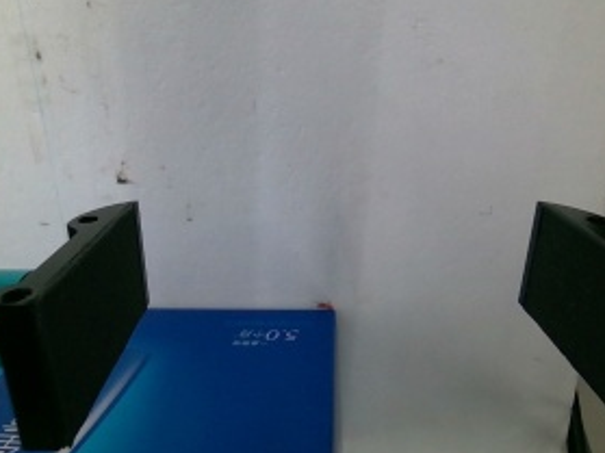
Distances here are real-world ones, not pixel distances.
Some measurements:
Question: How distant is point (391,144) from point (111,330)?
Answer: They're about 18.7 cm apart.

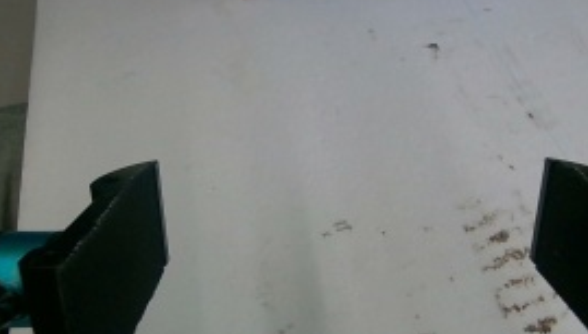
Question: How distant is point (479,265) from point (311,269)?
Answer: They're about 8.4 cm apart.

